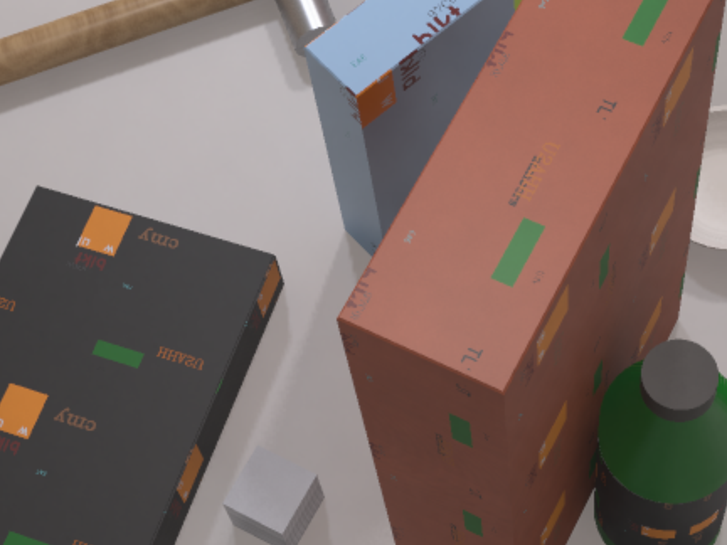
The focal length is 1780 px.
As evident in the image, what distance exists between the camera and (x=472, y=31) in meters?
0.79

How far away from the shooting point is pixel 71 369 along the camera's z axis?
0.87 metres

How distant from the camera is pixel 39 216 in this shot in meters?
0.91

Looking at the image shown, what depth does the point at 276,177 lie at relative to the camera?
945mm

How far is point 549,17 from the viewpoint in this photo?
61.8 centimetres

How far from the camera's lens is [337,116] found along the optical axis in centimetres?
80.1

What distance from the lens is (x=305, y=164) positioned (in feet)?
3.11

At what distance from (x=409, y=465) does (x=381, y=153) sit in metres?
0.19

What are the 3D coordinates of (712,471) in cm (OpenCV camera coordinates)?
(14.2, 8.1, 72.6)

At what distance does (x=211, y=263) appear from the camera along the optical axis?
889 mm

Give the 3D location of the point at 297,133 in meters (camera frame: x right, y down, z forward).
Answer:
(-0.036, -0.075, 0.956)

